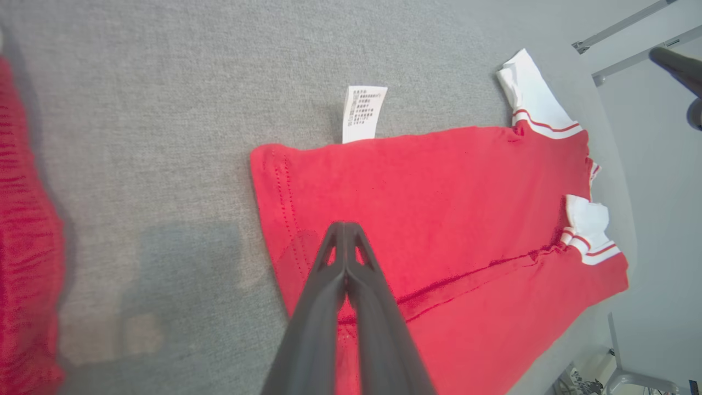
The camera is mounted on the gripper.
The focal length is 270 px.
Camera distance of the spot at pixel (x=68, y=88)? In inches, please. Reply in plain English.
The distance from the camera to the spot at pixel (x=68, y=88) is 4.2 inches.
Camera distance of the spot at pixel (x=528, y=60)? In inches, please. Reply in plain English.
The distance from the camera to the spot at pixel (x=528, y=60) is 13.3 inches.
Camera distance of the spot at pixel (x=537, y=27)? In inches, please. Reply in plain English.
The distance from the camera to the spot at pixel (x=537, y=27) is 16.1 inches.
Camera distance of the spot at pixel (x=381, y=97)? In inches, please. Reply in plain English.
The distance from the camera to the spot at pixel (x=381, y=97) is 6.1 inches.
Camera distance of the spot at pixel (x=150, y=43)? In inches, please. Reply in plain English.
The distance from the camera to the spot at pixel (x=150, y=43) is 5.0 inches.
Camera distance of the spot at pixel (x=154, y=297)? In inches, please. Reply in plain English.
The distance from the camera to the spot at pixel (x=154, y=297) is 4.3 inches.
